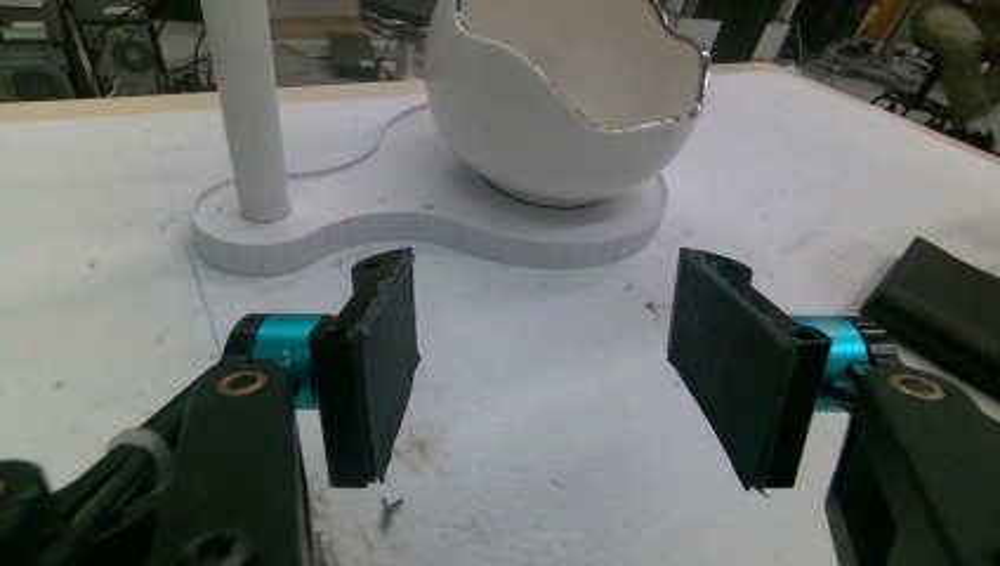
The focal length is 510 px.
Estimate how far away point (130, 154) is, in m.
0.260
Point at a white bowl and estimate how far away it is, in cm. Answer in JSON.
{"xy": [529, 123], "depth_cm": 20.9}
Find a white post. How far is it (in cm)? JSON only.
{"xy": [237, 24], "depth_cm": 16.9}
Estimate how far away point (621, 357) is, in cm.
20.7
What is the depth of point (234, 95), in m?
0.182
